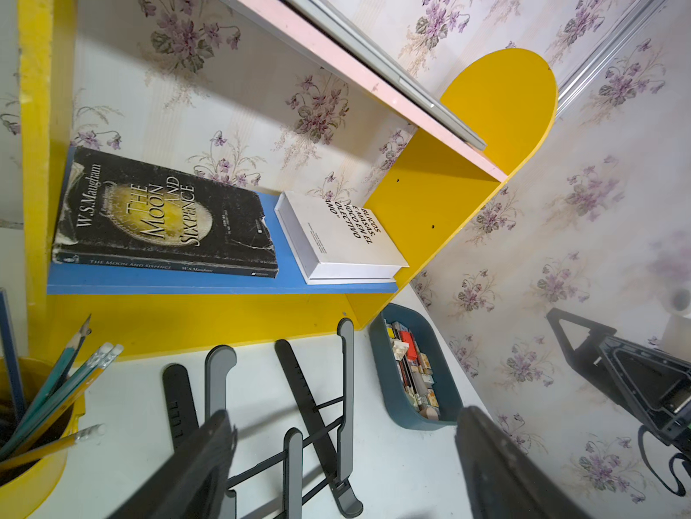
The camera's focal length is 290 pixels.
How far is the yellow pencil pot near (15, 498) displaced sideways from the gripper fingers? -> Left by 9.7in
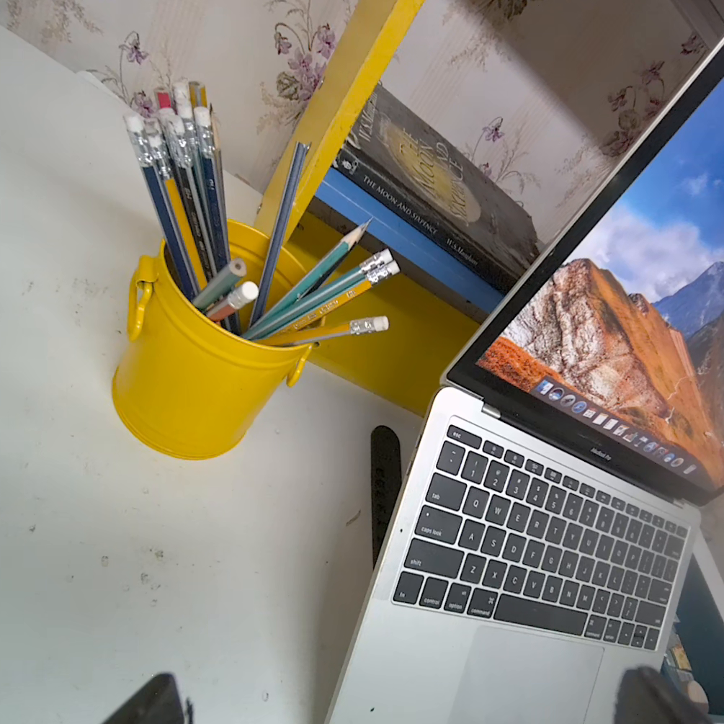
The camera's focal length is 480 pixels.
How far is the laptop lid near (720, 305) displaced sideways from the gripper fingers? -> Right by 7.0in
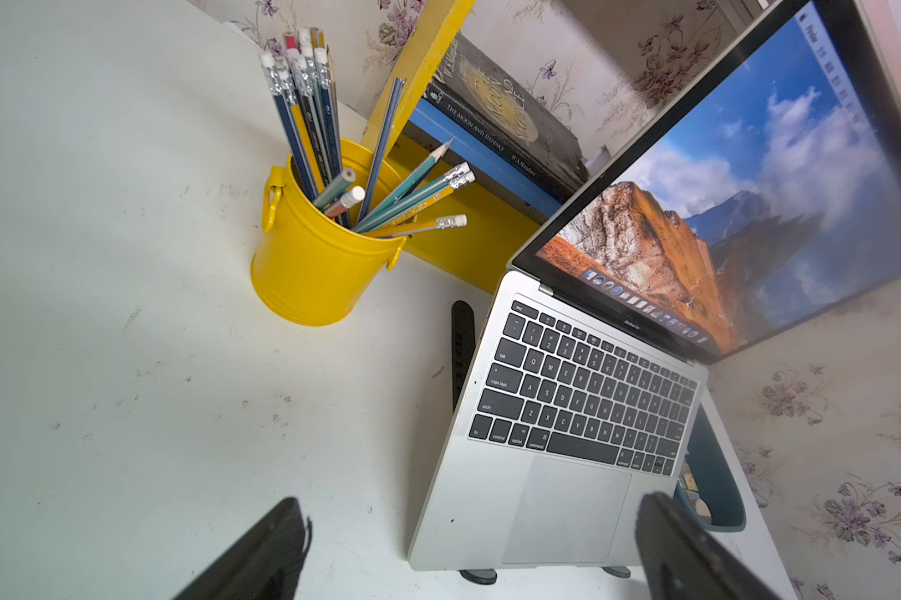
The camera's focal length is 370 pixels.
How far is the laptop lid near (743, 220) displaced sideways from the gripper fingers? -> Right by 7.8in
